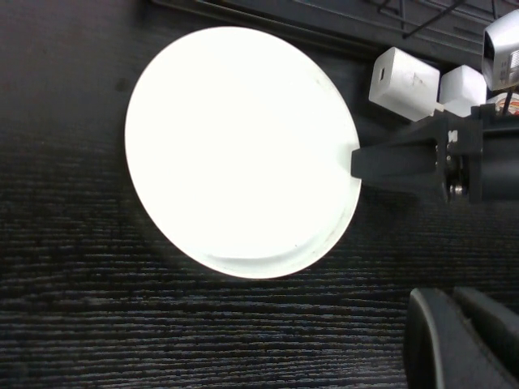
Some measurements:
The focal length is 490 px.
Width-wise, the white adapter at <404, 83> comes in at 6.4 cm.
